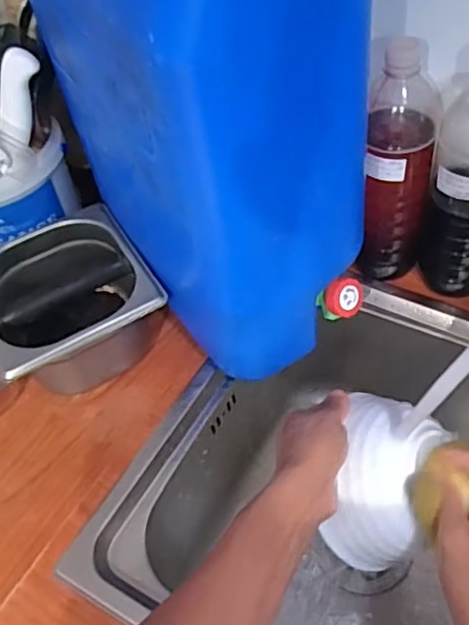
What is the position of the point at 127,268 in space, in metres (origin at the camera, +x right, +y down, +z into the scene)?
(-0.107, -0.044, 0.634)

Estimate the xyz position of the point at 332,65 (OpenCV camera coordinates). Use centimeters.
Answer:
(6.6, -16.5, 40.8)

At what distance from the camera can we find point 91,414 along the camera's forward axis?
25.03 inches

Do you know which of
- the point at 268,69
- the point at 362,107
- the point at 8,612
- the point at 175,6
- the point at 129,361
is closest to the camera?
the point at 175,6

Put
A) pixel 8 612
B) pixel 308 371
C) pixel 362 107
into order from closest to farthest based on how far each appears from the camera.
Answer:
pixel 362 107 < pixel 8 612 < pixel 308 371

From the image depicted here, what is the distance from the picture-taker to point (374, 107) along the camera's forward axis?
0.552 m

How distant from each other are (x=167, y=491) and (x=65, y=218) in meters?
0.310

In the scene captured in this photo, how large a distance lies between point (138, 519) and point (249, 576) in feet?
0.645

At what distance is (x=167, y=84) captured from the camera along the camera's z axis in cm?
38.8

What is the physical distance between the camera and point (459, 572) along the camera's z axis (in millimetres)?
427

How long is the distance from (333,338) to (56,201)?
1.142 ft

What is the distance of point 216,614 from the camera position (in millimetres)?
367

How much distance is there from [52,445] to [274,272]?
0.283 meters

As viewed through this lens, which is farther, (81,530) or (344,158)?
(81,530)

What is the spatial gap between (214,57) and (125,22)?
0.202 ft

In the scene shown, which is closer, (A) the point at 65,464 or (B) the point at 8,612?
(B) the point at 8,612

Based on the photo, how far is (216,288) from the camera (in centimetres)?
53.0

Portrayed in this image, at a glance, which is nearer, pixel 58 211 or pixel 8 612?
pixel 8 612

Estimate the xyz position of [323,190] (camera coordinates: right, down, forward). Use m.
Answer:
(0.068, -0.093, 0.467)

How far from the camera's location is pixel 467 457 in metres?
0.485

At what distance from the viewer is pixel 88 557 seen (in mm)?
542

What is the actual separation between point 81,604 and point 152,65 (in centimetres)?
42.0

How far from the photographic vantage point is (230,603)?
0.375 meters
